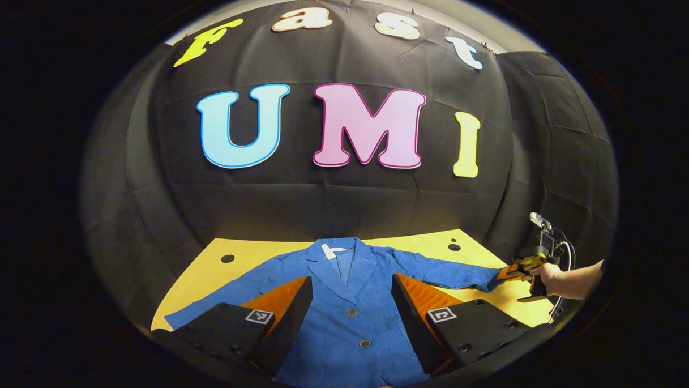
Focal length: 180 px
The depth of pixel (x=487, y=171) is 648 millimetres.
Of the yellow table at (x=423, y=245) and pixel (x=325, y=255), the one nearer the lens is pixel (x=325, y=255).
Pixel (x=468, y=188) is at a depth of 668 millimetres.
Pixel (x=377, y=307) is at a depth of 323 millimetres.
